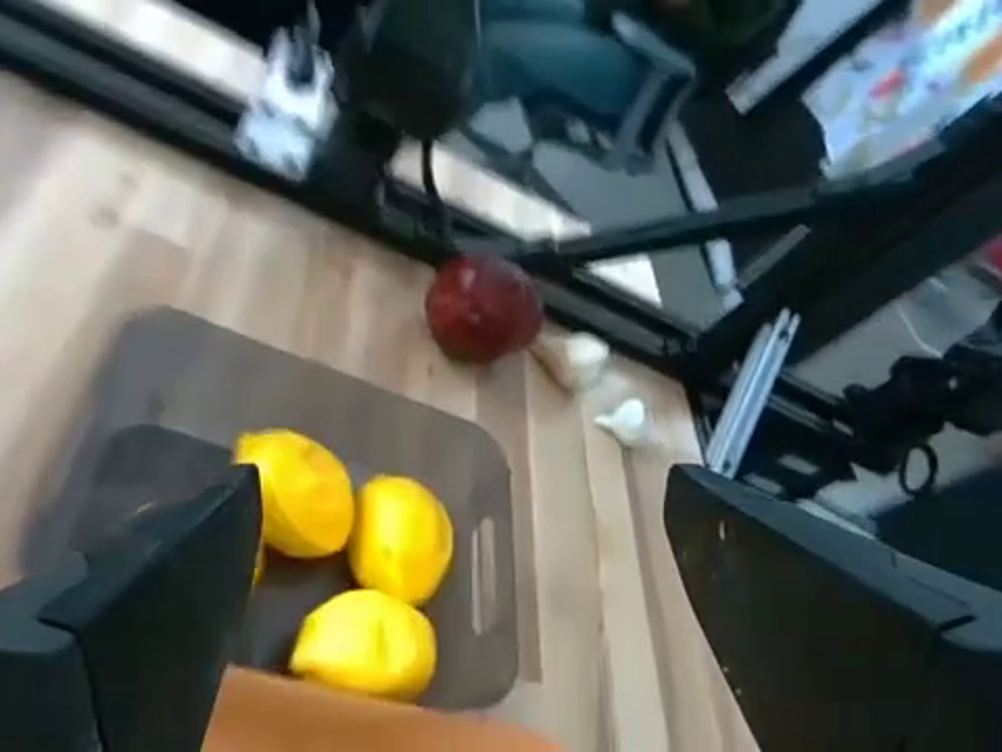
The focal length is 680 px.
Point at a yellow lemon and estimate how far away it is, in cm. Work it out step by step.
Pixel: (305, 477)
Opposite edges: (278, 431), (323, 555)
Size in the image = √((323 - 278)² + (555 - 431)²) = 132 px
Actual size ≈ 6.2 cm
Depth = focal length · actual size / size in the image = 680 · 6.2 / 132 = 31.9 cm
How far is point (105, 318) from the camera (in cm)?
37.8
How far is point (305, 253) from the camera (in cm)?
48.8
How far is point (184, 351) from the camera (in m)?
0.31
